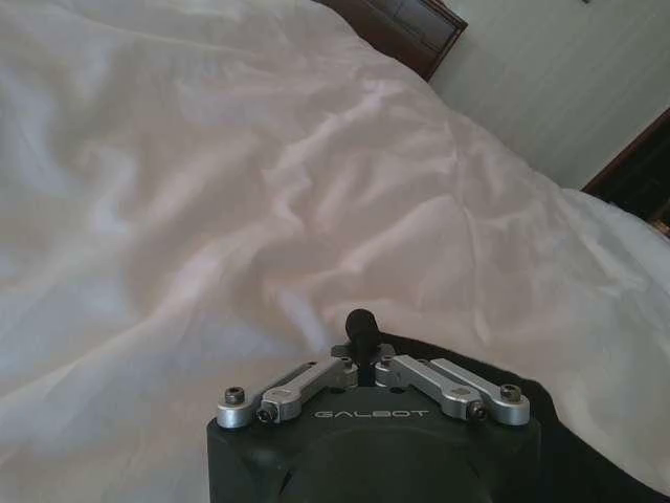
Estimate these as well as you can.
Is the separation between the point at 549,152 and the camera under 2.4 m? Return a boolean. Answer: False
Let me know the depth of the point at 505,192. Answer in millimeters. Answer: 745 mm or so.
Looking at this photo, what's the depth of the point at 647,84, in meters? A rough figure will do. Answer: The point at 647,84 sits about 2.83 m away.
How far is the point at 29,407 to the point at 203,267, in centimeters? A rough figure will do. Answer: Looks like 9 cm.
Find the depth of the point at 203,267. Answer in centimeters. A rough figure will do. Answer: Roughly 20 cm from the viewpoint.
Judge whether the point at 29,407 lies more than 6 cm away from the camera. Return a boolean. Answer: True
